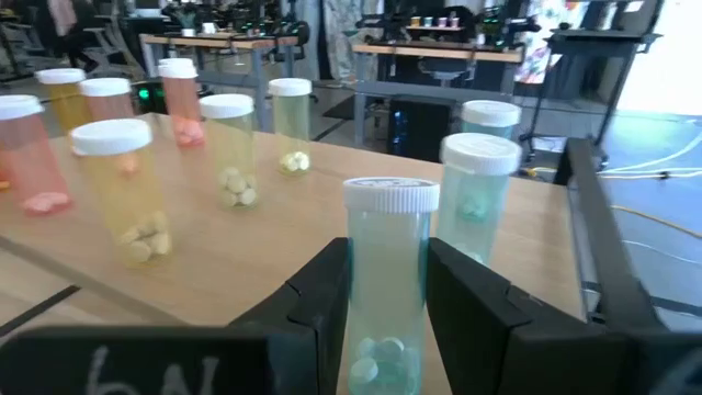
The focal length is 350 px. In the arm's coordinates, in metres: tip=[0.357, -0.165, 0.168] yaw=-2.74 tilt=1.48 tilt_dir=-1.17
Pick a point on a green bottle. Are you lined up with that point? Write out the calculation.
Green bottle: pixel (388, 279)
Where the gripper would land if lowered straight down: (382, 254)
Error right in the image ≈ 0.000 m
Error up in the image ≈ -0.013 m
Image right, in the arm's axes = (cos(yaw), sin(yaw)) = (cos(-2.74), sin(-2.74)) = (-0.920, -0.391)
Image up, in the arm's axes = (-sin(yaw), cos(yaw)) = (0.391, -0.920)
Move = error right * image right + error up * image up = 0.000 * (-0.920, -0.391) + (-0.013) * (0.391, -0.920) = (-0.005, 0.012) m
Target = tip + move = (0.357, -0.165) + (-0.005, 0.012) = (0.352, -0.153) m
Distance to move = sqrt((-0.005)^2 + 0.012^2) = 0.013 m
Lined up (within 0.02 m)? 0.013 < 0.02, so yes
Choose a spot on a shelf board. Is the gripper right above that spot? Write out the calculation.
Shelf board: pixel (263, 247)
Where the gripper would land if lowered straight down: (382, 254)
Error right in the image ≈ -0.054 m
Error up in the image ≈ 0.054 m
Image right, in the arm's axes = (cos(yaw), sin(yaw)) = (cos(-2.74), sin(-2.74)) = (-0.920, -0.391)
Image up, in the arm's axes = (-sin(yaw), cos(yaw)) = (0.391, -0.920)
Move = error right * image right + error up * image up = -0.054 * (-0.920, -0.391) + 0.054 * (0.391, -0.920) = (0.071, -0.029) m
Target = tip + move = (0.357, -0.165) + (0.071, -0.029) = (0.428, -0.194) m
Distance to move = sqrt(0.071^2 + (-0.029)^2) = 0.077 m
Lined up (within 0.02 m)? 0.077 >= 0.02, so no
